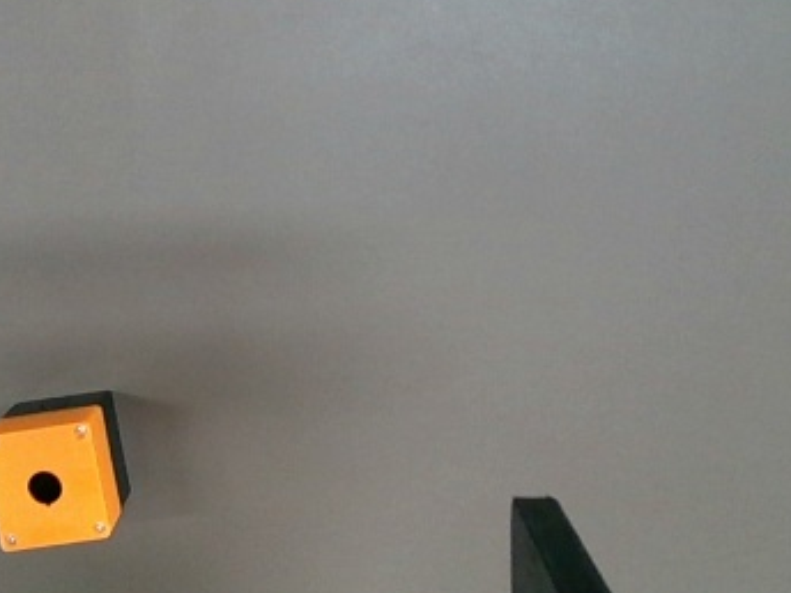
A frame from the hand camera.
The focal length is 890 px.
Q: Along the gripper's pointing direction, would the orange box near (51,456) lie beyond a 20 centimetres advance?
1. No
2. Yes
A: 2
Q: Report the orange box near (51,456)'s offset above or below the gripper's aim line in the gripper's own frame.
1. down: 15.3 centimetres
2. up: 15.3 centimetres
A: 1
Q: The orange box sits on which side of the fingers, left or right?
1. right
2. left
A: 2
